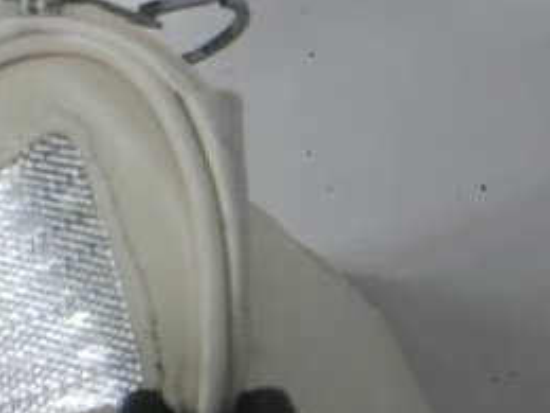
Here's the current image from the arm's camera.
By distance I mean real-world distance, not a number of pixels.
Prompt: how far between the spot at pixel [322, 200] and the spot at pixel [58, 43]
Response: 3.9 inches

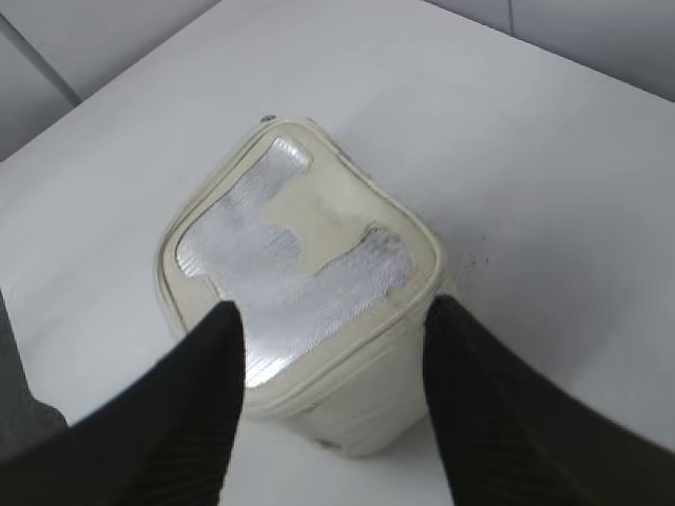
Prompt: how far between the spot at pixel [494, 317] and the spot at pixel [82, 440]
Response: 12.2 inches

